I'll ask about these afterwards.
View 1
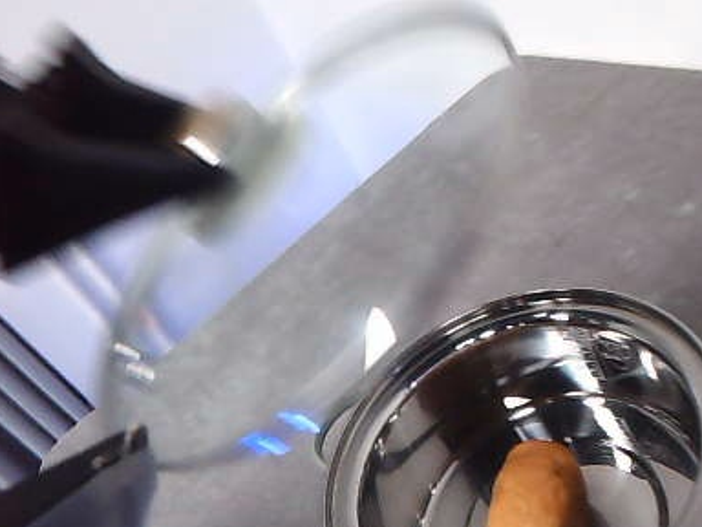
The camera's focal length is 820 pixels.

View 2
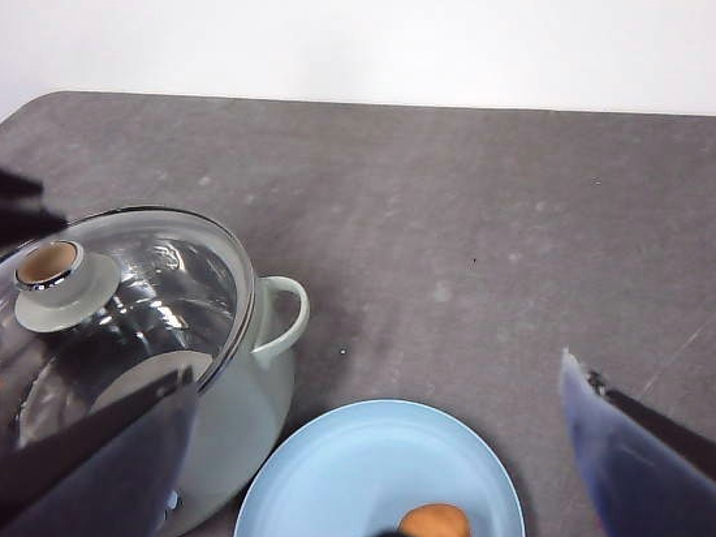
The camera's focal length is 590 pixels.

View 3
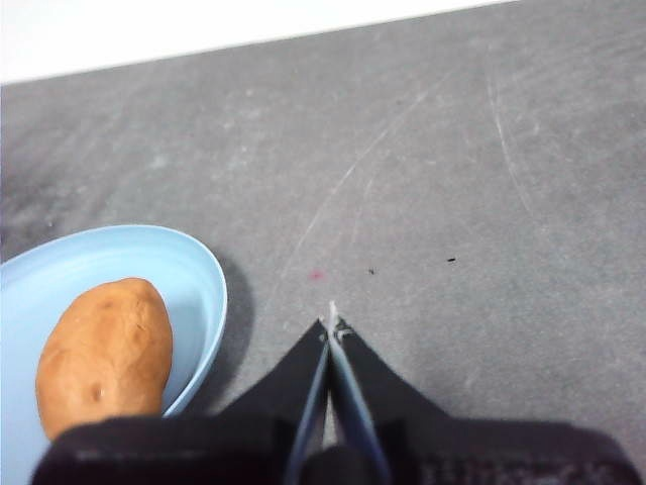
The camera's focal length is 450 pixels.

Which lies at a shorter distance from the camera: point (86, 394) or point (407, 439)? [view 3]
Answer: point (407, 439)
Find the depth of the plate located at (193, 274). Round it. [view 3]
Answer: 31 cm
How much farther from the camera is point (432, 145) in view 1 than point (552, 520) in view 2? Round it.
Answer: 61 cm
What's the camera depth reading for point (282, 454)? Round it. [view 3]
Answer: 6 cm
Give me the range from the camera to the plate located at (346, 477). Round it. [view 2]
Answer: 45 cm
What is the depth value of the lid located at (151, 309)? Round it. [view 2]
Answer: 53 cm
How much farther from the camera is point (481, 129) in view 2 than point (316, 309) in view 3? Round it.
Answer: 47 cm
